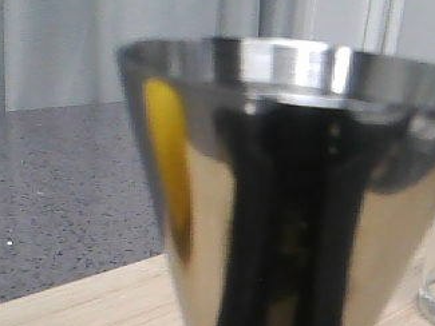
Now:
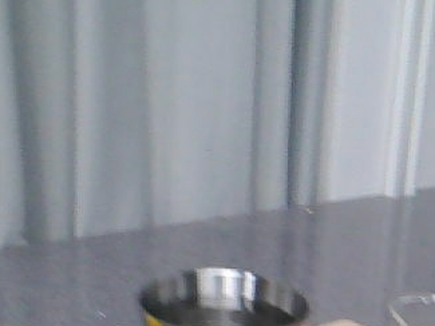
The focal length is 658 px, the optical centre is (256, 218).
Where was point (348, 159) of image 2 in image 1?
[323, 36]
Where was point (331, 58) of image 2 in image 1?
out of view
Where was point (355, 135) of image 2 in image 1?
[331, 8]
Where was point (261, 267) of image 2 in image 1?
hidden
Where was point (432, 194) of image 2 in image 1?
hidden
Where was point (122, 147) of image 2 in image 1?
[60, 1]
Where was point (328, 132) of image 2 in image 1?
[302, 3]
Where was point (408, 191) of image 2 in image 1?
hidden
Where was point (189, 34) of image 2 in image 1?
out of view
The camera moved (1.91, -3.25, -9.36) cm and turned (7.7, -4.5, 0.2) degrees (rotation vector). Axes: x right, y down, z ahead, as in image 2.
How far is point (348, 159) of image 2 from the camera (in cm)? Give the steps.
In image 1: (323, 36)
Lens distortion: small
Corrected for the turn = (323, 36) rotated by (-7.7, 4.5, -0.2) degrees = (373, 127)
Disparity in y = 127 - 159 = -32 px
Pixels from centre = 127 - 218 = -91 px
Depth = (focal length * move down - pixels from centre * move ahead) / disparity = (658 * (-3.25) - (-91) * (-9.36)) / (-32) = (-2138.5 - 851.76) / (-32) = -2990.26 / (-32) = 93.4 cm
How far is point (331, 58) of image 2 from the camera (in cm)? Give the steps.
In image 1: out of view, so can't triangulate
Depth ~ 88.0 cm
